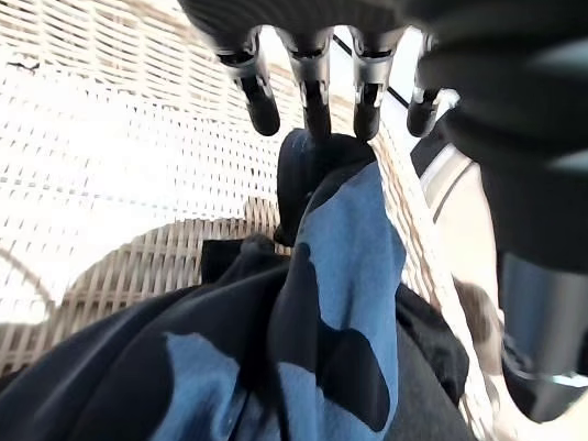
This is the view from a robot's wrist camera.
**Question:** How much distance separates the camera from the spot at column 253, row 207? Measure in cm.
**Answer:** ~26.0 centimeters

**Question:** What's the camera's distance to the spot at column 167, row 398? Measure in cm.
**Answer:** ~8.2 centimeters

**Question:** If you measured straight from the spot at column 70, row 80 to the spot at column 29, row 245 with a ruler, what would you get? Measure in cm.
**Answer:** ~11.5 centimeters

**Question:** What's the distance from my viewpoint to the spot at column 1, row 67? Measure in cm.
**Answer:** ~21.7 centimeters

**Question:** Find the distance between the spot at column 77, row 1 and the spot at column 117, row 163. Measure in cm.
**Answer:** ~8.9 centimeters

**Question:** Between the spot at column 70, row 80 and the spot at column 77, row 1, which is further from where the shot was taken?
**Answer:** The spot at column 70, row 80

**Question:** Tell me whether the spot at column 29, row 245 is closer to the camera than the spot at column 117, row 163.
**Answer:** Yes

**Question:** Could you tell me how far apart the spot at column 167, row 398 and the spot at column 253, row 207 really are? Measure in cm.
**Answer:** ~18.5 centimeters

